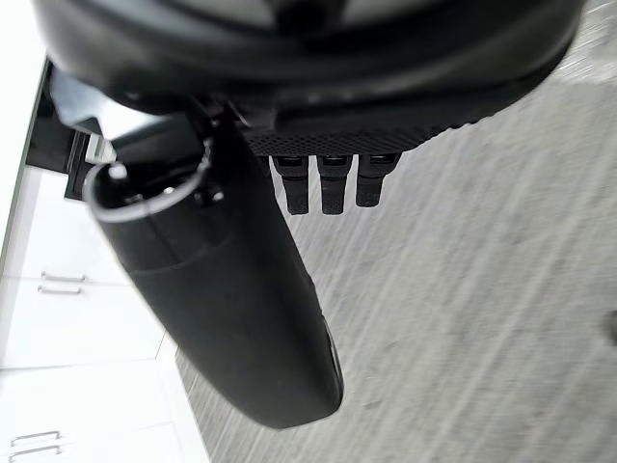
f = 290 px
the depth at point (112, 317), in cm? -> 123.7 cm
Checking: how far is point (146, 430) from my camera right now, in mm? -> 1105 mm
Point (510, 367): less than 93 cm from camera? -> Yes
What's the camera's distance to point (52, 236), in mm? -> 1004 mm
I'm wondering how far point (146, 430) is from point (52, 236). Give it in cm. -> 78.8 cm
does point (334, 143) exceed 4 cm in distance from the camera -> Yes
